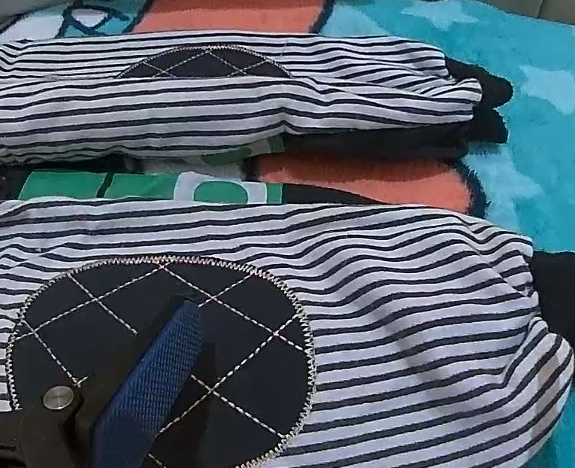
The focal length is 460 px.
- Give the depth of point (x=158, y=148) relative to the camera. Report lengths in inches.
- 7.8 inches
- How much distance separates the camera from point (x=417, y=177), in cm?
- 20.9 centimeters
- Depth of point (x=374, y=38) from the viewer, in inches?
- 9.8 inches
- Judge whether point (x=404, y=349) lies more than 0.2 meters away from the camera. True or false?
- False
